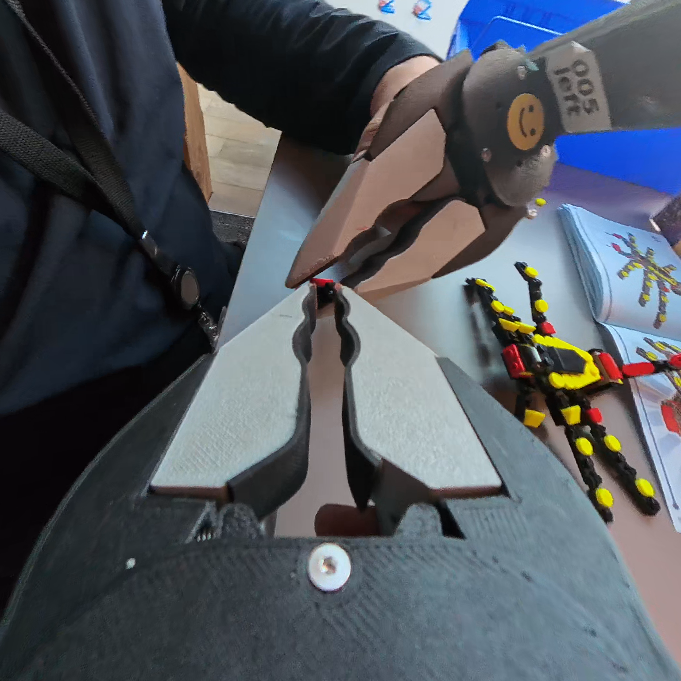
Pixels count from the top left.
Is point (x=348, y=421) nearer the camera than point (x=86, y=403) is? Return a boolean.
True
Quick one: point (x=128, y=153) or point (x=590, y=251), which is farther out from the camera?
point (x=590, y=251)
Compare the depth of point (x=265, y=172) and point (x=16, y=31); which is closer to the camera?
point (x=16, y=31)
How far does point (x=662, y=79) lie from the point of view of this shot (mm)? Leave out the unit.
128
